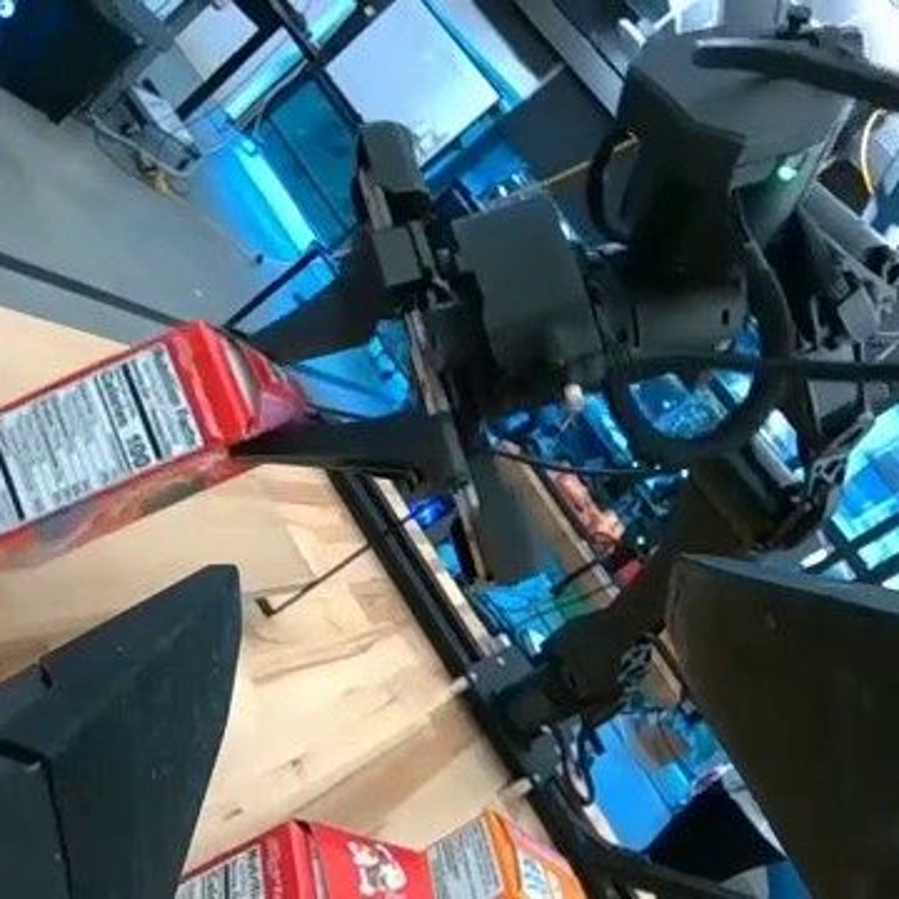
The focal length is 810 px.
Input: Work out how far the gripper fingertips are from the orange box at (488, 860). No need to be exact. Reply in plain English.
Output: The orange box at (488, 860) sits 0.29 metres from the gripper's fingertips.
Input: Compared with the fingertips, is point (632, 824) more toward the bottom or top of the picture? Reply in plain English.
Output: Point (632, 824) is closer to the bottom edge than the fingertips.
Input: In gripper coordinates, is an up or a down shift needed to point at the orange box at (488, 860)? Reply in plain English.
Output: To aim directly at the orange box at (488, 860), the end effector must shift, in its own frame, down.
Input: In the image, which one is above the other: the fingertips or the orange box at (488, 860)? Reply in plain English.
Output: In the image, the fingertips are above the orange box at (488, 860).
